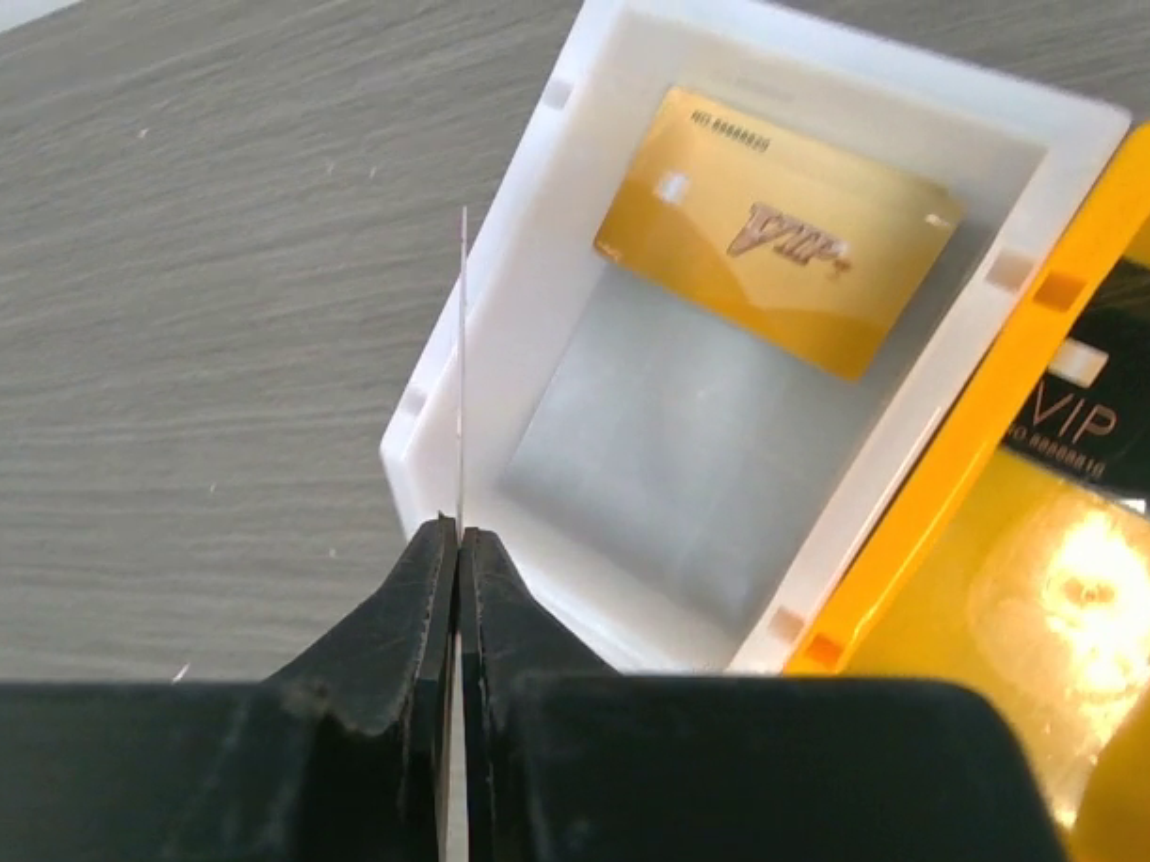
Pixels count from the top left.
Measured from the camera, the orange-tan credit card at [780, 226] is 23.3 cm away.
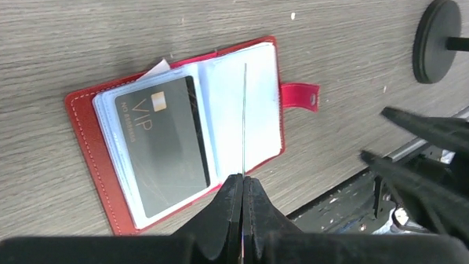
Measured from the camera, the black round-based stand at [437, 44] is 42.9 cm away.
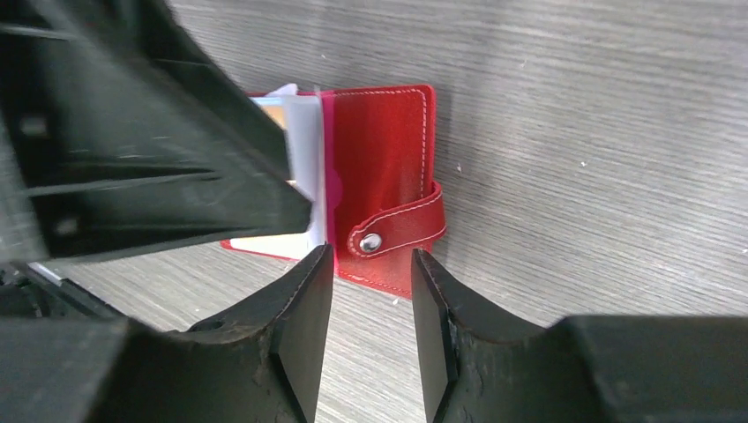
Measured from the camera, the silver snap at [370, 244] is 16.8 cm away.
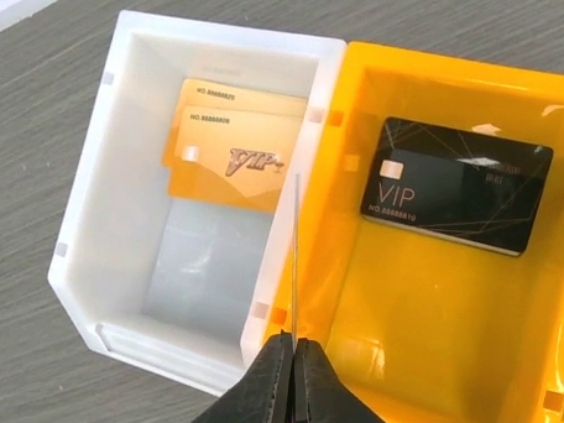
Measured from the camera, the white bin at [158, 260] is 33.8 cm away.
